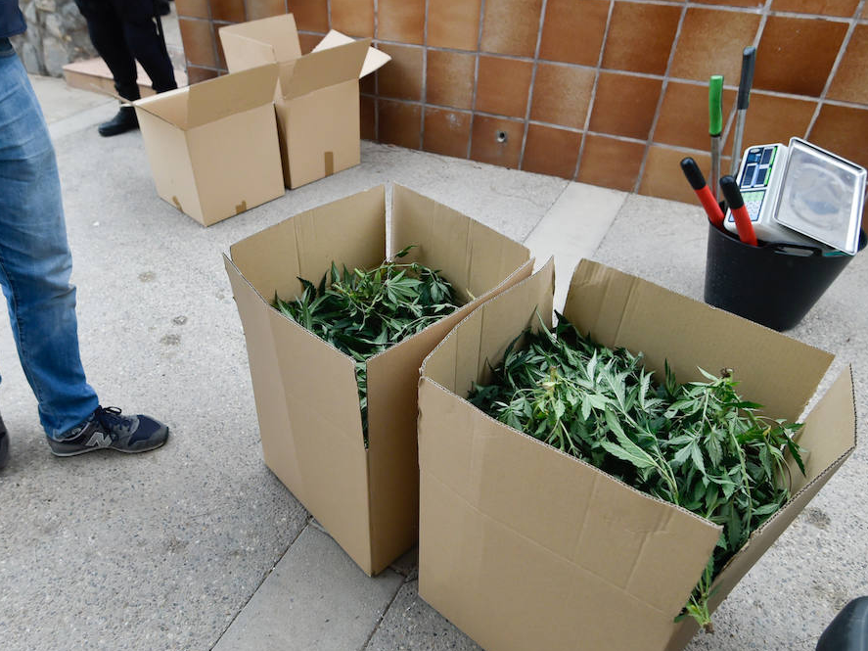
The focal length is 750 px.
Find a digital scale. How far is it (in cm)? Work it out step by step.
Position in the image: (801, 196)
Edge pixels: (736, 171), (860, 216)
Size in pixels = sqrt((860 - 736)^2 + (216 - 171)^2) = 132 px
True size: about 33.2 cm
Distance from the camera = focal length * true size / size in pixels = 750 * 33.2 / 132 = 188.6 cm
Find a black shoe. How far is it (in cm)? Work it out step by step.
Position in the image: (112, 434)
Edge pixels: (48, 441), (169, 429)
Size in pixels = sqrt((169 - 48)^2 + (441 - 429)^2) = 122 px
True size: about 27.9 cm
Distance from the camera = focal length * true size / size in pixels = 750 * 27.9 / 122 = 171.5 cm
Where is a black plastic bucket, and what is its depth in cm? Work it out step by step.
Position in the image: (769, 278)
Edge pixels: (706, 278), (837, 278)
Size in pixels = 837 - 706 = 131 px
True size: about 33.0 cm
Distance from the camera = focal length * true size / size in pixels = 750 * 33.0 / 131 = 188.9 cm
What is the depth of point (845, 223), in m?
1.827
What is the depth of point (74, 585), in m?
1.481
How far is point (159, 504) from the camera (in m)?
1.633
